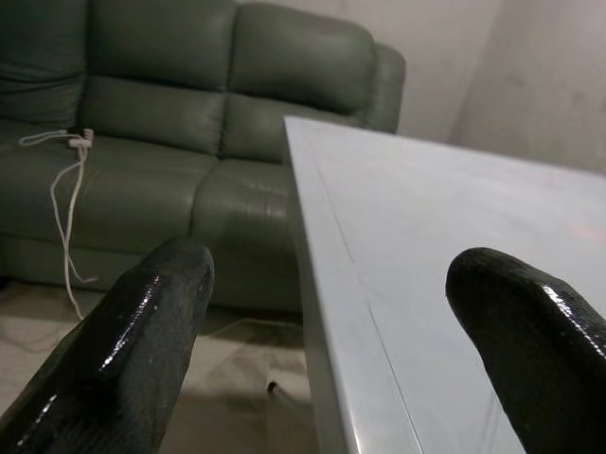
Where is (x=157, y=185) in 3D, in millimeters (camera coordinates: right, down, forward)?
(-371, -102, 954)

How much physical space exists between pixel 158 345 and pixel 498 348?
68mm

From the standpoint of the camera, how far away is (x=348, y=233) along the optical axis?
35.2cm

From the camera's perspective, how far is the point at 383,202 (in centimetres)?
44.4

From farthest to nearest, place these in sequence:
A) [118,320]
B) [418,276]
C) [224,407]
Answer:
[224,407] → [418,276] → [118,320]

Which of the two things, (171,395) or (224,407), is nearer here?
(171,395)

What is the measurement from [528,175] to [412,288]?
596mm

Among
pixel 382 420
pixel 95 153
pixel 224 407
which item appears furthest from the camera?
pixel 95 153

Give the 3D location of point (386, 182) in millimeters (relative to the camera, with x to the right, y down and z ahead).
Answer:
(108, -61, 521)

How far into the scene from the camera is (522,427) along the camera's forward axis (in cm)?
7.4

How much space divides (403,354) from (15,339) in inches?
41.63

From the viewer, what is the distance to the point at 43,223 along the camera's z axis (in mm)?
897

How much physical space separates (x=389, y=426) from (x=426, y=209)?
1.040 feet

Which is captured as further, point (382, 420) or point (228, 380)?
point (228, 380)

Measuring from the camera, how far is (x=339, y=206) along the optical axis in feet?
1.329

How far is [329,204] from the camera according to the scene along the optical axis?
40.4 centimetres

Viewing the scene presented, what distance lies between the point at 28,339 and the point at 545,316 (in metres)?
1.158

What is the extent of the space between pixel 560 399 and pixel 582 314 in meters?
0.015

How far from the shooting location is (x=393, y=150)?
0.696 metres

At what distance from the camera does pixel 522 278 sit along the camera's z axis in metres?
0.077

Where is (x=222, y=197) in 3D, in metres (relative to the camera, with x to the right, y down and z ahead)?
(-0.215, -0.075, 0.975)

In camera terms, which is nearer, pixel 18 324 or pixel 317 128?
pixel 317 128

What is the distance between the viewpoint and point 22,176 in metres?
0.886
